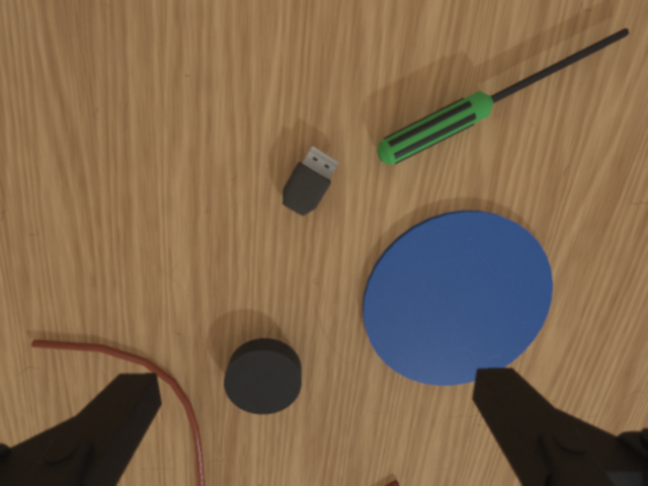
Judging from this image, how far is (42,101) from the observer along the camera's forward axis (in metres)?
0.15

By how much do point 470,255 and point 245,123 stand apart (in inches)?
4.98

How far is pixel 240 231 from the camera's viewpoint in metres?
0.17

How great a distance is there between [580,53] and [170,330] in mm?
231

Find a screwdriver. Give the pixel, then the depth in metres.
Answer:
[468,111], 0.151 metres

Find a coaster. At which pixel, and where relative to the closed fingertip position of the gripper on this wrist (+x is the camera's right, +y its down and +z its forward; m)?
[457, 297], offset (0.072, -0.005, 0.104)

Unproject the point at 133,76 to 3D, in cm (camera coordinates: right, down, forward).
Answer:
(-8.0, -7.0, 14.9)

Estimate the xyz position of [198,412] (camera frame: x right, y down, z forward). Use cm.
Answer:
(-7.2, 9.7, 20.3)

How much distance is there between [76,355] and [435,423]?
0.683 feet

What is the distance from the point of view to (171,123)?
0.16 meters

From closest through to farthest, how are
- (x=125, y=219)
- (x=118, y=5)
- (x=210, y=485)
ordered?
1. (x=118, y=5)
2. (x=125, y=219)
3. (x=210, y=485)

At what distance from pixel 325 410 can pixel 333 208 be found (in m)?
0.12

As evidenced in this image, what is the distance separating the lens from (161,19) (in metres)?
0.14

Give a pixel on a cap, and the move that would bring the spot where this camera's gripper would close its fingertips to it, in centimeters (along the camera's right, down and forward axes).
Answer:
(263, 377), offset (-3.0, 3.7, 10.3)

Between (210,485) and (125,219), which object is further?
(210,485)

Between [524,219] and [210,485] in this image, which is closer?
[524,219]

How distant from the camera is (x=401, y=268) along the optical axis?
180 millimetres

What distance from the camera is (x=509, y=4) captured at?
0.493 ft

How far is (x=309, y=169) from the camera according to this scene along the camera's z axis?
0.16 m

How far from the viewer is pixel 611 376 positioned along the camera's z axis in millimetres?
215

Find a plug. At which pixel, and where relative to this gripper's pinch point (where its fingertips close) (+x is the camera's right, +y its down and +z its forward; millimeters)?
(309, 181), offset (-5, -61, 75)
